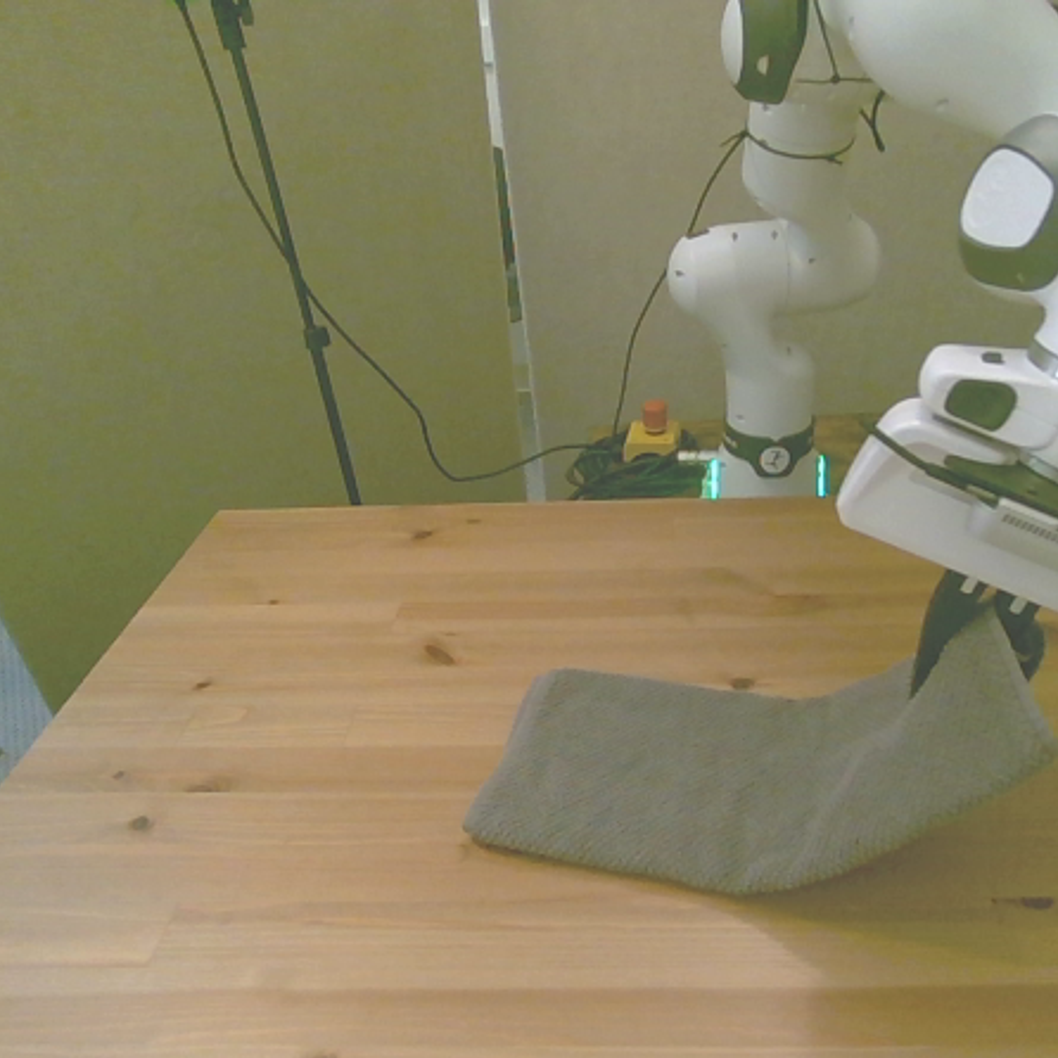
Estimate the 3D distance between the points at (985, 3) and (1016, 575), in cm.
36.7
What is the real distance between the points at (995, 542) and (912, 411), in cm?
8.6
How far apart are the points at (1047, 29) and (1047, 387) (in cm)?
30.1
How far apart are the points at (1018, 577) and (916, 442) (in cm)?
9.4
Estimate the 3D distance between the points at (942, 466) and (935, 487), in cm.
1.2
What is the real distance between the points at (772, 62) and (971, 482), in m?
0.453
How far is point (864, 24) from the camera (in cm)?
63.4
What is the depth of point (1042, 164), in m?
0.454
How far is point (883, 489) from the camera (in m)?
0.507
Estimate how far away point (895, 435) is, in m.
0.486
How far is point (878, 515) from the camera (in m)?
0.513
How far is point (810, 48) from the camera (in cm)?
75.1
